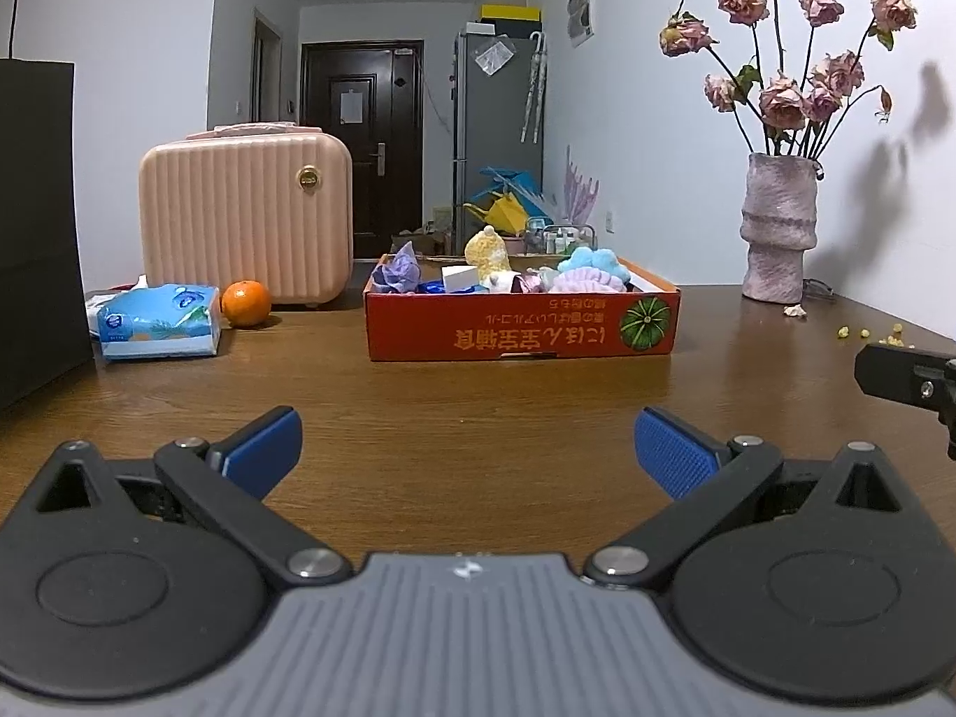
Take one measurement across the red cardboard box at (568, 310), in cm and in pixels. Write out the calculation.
Physical span ≈ 32.9 cm
Edge pixels: (365, 317), (679, 307)
Span in pixels = √((679 − 365)² + (317 − 307)²) = 314 px
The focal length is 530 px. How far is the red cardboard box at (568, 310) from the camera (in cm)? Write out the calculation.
Distance = focal length × physical span / span in pixels = 530 × 32.9 / 314 = 55.5 cm
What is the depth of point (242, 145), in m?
0.635
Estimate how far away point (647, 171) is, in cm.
177.6
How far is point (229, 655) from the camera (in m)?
0.040
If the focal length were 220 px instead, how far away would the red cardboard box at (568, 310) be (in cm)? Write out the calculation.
Distance = focal length × physical span / span in pixels = 220 × 32.9 / 314 = 23.1 cm
